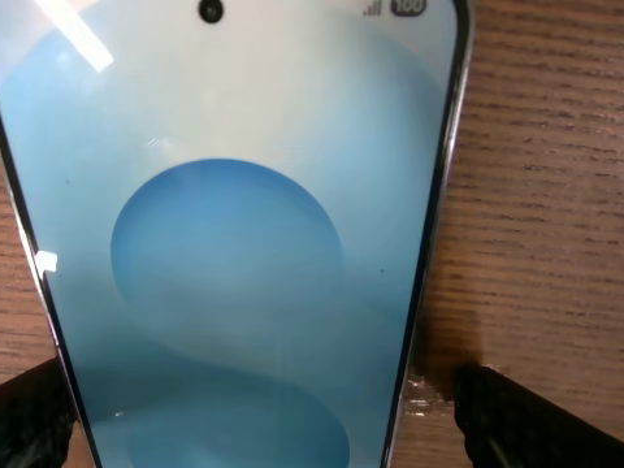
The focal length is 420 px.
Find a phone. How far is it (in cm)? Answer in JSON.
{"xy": [225, 129], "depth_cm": 6.8}
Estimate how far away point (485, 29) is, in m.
0.066
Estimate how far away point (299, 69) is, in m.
0.064
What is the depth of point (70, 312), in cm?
8.2
